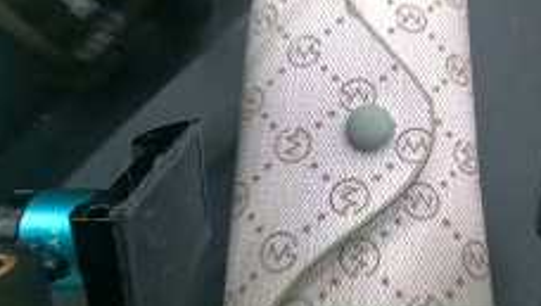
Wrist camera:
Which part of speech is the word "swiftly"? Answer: The word "swiftly" is an adverb.
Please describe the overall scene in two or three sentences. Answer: A light-coloured item printed with circular emblems and dotted diagonal lines lies on a dark surface, with a thin cord curving across it. At the left, a gripper with a dark, flat pad and a bright blue-green part extends into view. The upper left of the background is dark and blurred.
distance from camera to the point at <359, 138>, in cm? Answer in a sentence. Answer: The depth is 11.2 centimetres.
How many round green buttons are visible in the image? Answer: There is one round green button visible.
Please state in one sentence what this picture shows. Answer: The picture shows a pale, patterned item with a round green button and a thin green cord, lying on a dark surface beside part of a gripper.
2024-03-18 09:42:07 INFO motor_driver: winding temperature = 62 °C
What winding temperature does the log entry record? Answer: The log entry records a winding temperature of 62 °C.
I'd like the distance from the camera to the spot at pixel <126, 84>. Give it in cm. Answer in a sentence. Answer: I'd estimate 16.3 centimetres.
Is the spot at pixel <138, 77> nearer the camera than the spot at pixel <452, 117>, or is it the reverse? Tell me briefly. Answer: The spot at pixel <452, 117>, by the look of it.
